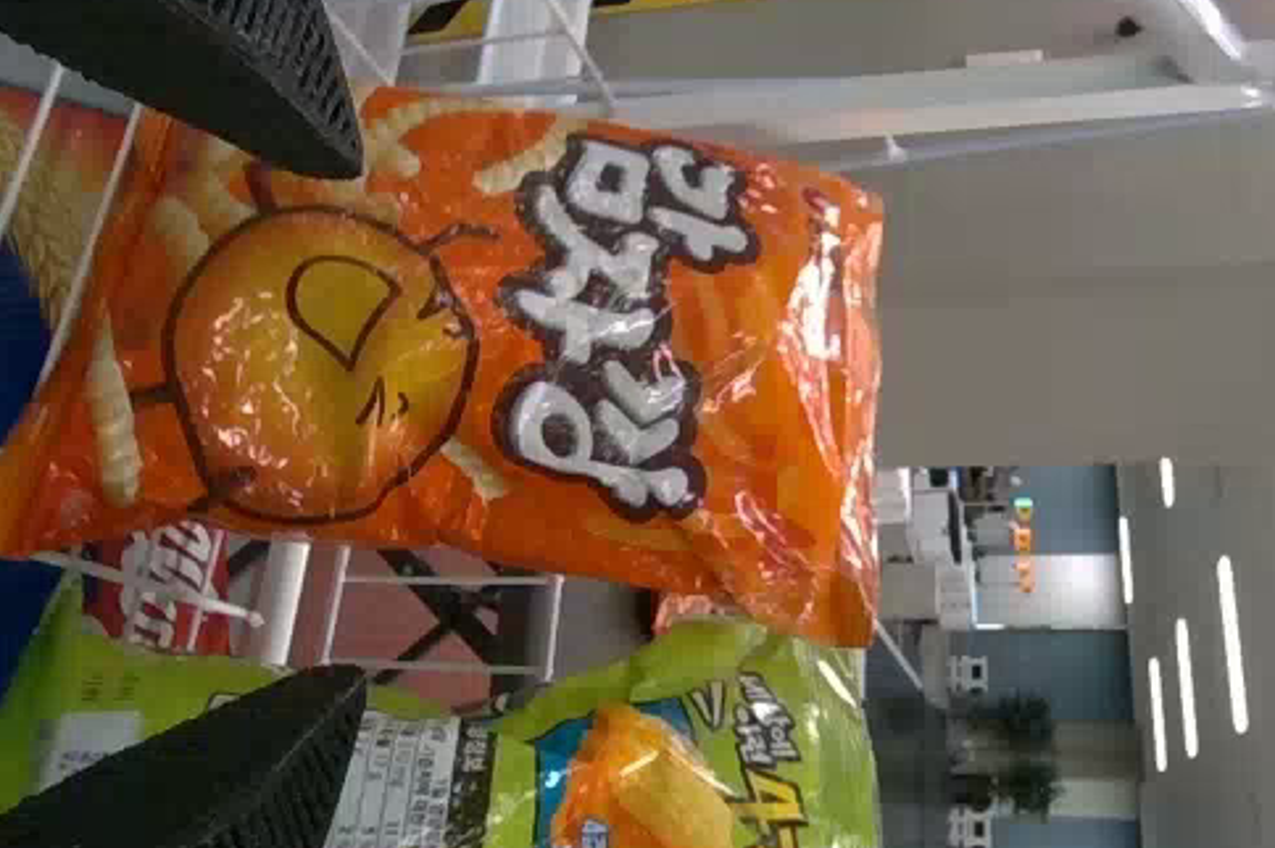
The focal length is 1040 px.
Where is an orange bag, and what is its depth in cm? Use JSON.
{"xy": [565, 346], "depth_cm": 27.3}
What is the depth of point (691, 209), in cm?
29.7
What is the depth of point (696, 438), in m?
0.277
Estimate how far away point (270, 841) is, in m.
0.118
